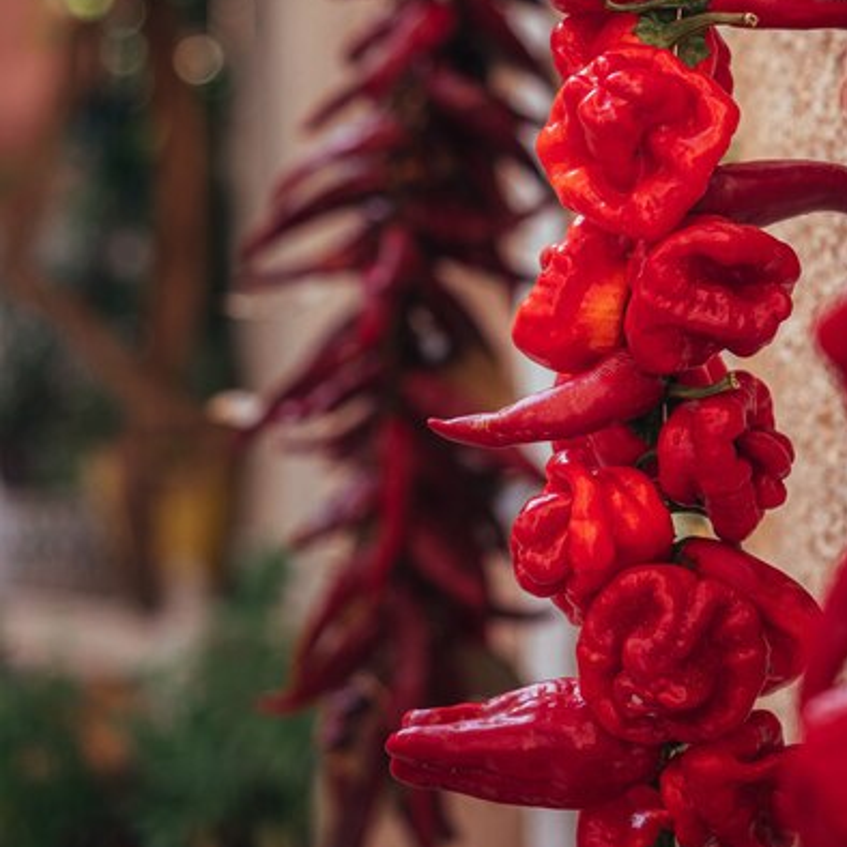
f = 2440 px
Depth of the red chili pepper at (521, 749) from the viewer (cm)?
68.0 centimeters.
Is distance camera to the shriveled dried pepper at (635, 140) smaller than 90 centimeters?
Yes.
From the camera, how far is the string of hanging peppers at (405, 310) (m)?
1.199 meters.
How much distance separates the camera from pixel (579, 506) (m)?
0.660 meters.
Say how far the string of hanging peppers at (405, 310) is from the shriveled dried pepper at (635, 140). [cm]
56.2 centimeters.
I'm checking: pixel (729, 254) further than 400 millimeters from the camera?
Yes.
